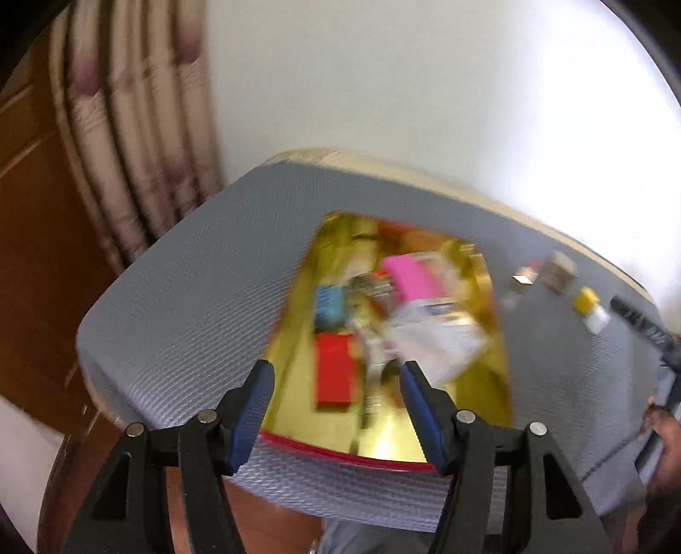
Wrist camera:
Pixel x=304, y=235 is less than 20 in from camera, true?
yes
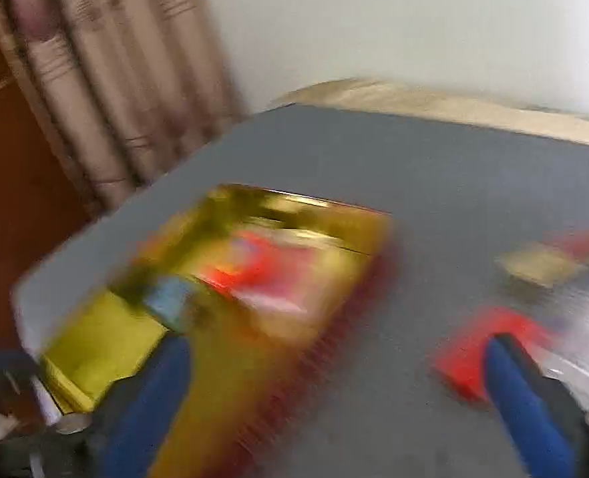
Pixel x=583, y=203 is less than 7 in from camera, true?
no
